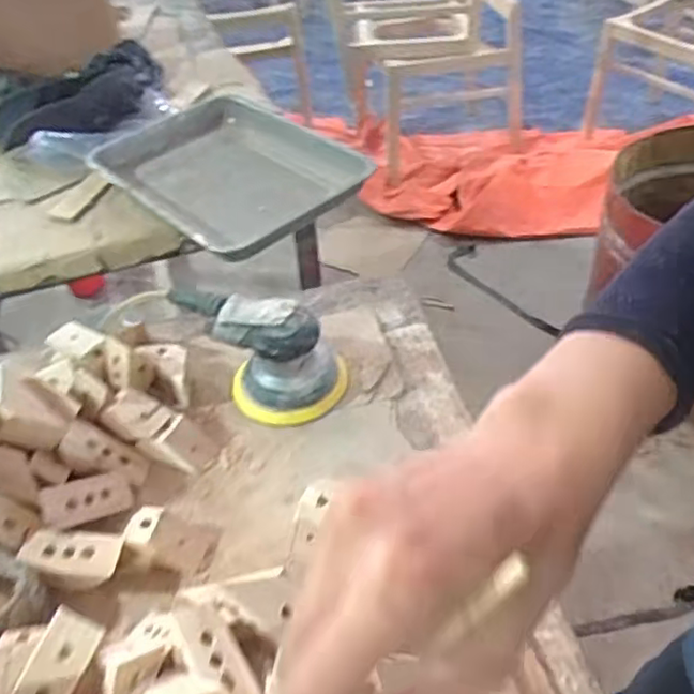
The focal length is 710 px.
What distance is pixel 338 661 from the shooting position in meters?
0.20

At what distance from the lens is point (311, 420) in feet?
2.33

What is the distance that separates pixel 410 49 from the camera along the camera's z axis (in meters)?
2.59

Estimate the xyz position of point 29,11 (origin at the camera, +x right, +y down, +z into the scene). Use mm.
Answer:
(-645, -682, 1444)

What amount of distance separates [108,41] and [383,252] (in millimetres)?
1106

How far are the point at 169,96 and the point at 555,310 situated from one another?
1198 mm

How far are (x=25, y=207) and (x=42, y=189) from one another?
0.194 ft

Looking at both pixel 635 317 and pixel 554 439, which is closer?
pixel 554 439

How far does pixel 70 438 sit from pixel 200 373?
0.16 metres

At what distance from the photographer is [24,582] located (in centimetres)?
56.5

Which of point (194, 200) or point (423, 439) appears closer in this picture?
point (423, 439)

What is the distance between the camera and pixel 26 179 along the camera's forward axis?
48.50 inches

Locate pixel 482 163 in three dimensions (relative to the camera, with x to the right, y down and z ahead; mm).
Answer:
(487, -660, 2553)

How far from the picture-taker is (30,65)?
160.2 cm

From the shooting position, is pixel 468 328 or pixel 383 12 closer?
pixel 468 328

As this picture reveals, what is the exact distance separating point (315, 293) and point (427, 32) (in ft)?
6.74

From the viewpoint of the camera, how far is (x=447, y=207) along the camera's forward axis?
2.47m

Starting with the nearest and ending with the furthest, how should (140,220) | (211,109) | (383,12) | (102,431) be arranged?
(102,431) < (140,220) < (211,109) < (383,12)

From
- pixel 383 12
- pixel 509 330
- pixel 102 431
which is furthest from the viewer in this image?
pixel 383 12

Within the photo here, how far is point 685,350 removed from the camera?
293mm

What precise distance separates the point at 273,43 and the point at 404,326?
2.17 meters

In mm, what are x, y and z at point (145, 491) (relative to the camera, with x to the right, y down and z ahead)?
(-191, 136, 672)

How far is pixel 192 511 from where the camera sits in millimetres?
658
